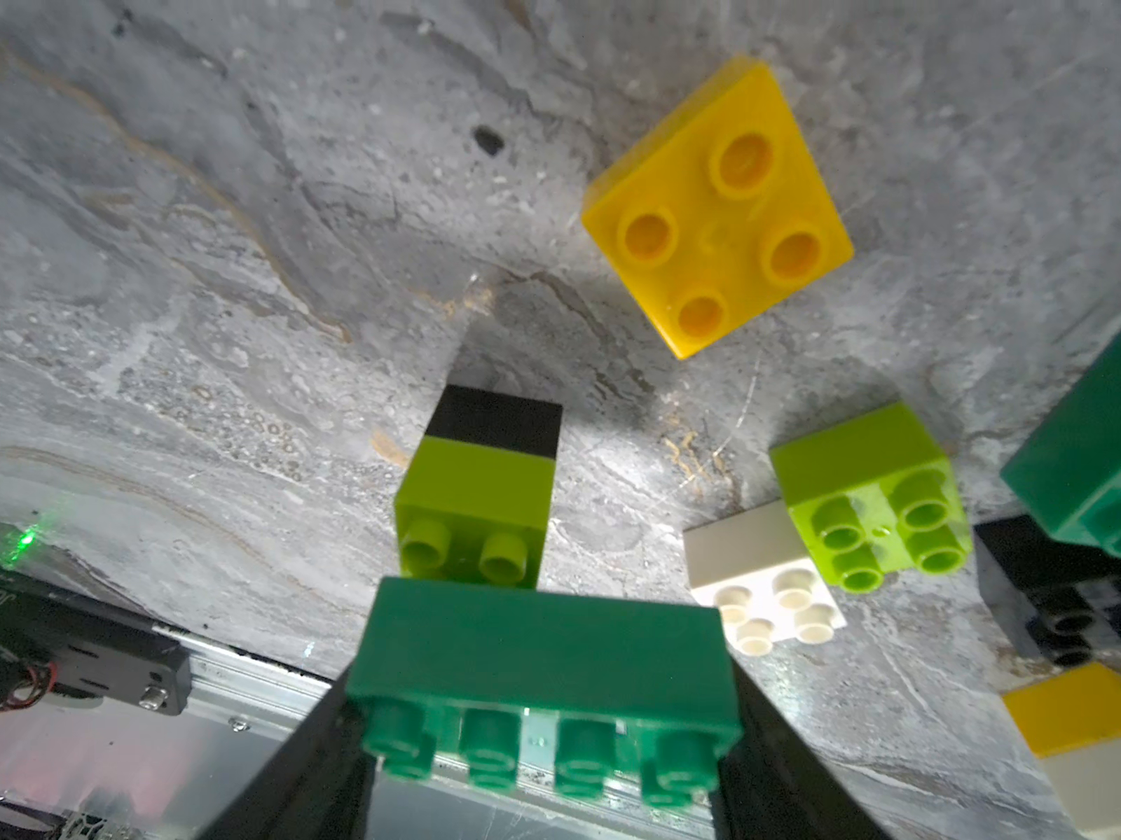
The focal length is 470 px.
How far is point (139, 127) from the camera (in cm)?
9.4
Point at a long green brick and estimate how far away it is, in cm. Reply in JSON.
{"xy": [474, 663], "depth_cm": 7.2}
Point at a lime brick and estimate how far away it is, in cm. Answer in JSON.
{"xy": [867, 477], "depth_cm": 10.4}
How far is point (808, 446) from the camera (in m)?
0.117
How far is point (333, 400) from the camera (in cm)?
12.9
